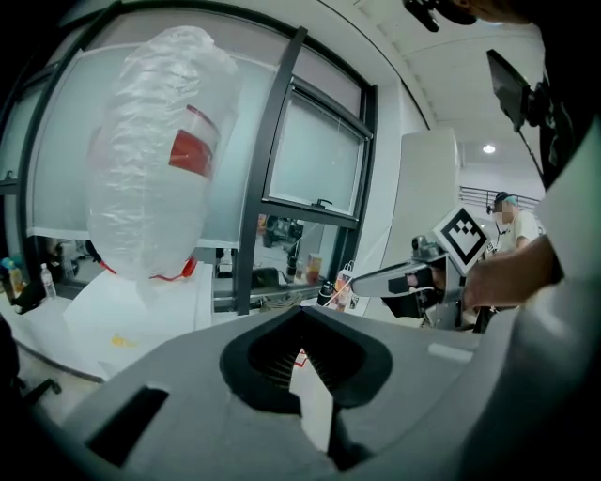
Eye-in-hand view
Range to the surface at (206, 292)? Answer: Approx. 25.1 centimeters
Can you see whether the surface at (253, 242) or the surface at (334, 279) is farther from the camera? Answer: The surface at (334, 279)
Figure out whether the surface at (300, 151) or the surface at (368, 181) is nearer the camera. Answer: The surface at (300, 151)
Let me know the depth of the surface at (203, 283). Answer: Approx. 27.6 centimeters
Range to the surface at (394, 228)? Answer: Approx. 93.9 centimeters
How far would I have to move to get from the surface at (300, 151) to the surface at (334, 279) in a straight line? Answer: Approx. 116.5 centimeters
